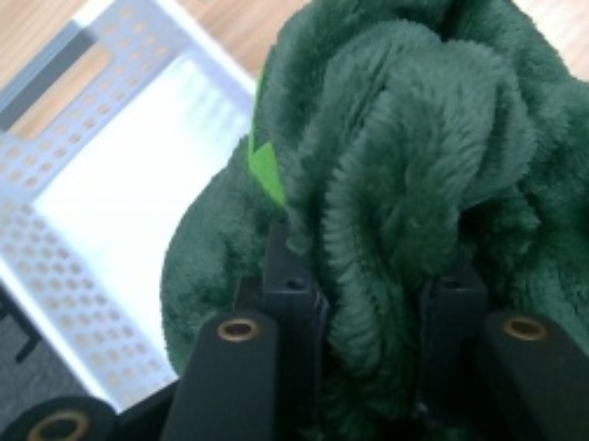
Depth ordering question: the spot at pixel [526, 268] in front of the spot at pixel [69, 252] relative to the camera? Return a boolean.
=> True
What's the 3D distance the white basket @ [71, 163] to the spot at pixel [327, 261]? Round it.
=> Approx. 33 cm
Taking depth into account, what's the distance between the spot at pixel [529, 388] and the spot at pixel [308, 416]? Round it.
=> Approx. 4 cm
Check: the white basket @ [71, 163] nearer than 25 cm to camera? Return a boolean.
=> False
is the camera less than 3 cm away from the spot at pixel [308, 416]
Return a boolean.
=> False
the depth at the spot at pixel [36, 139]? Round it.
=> Approx. 33 cm
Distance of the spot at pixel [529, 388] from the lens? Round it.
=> Approx. 6 cm
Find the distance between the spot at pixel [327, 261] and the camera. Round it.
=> Approx. 8 cm
